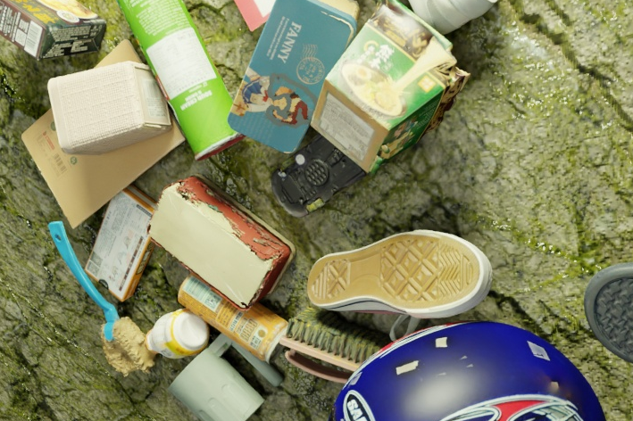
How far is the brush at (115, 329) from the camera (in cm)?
112.4
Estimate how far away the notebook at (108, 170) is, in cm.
103.8
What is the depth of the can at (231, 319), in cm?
103.1
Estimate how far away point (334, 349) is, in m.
0.935
